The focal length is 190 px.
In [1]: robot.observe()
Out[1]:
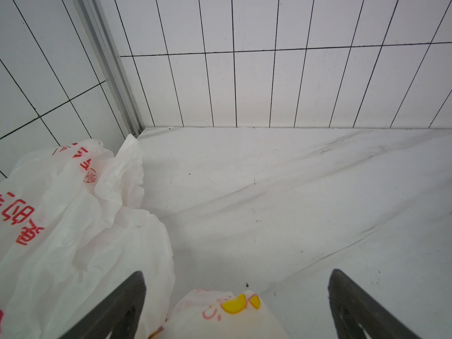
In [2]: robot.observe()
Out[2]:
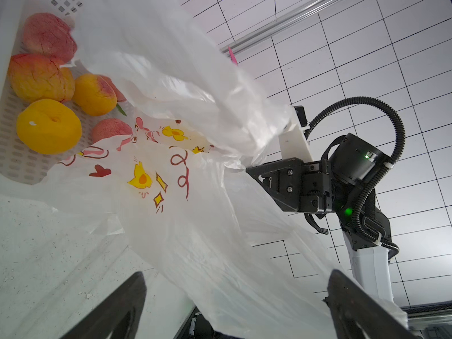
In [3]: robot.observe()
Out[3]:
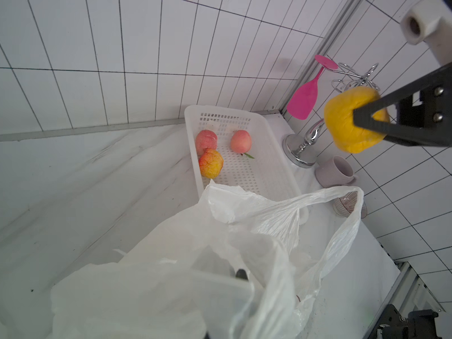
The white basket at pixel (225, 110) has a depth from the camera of 56.0 centimeters.
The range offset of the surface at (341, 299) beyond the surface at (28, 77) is 9.5 centimeters.
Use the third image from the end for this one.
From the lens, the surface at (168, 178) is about 28.8 centimeters away.
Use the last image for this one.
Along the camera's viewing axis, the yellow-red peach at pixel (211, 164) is 48.3 centimeters out.
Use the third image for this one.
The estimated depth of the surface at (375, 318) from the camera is 47.9 centimeters.
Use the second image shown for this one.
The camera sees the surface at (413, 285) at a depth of 60.4 centimeters.
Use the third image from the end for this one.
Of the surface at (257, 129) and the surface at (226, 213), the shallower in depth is the surface at (226, 213).
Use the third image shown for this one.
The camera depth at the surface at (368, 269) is 55.8 centimeters.
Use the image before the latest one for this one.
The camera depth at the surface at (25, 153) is 28.1 centimeters.
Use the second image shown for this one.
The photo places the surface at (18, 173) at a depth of 26.8 centimeters.
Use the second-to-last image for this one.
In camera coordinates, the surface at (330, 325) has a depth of 12.1 centimeters.
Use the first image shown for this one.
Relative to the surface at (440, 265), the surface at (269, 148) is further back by 15.4 centimeters.
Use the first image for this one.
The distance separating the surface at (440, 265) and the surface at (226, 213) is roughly 21.8 centimeters.
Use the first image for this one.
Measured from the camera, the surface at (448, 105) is 35.9 centimeters away.
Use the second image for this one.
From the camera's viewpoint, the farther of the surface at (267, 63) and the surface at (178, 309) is the surface at (267, 63).
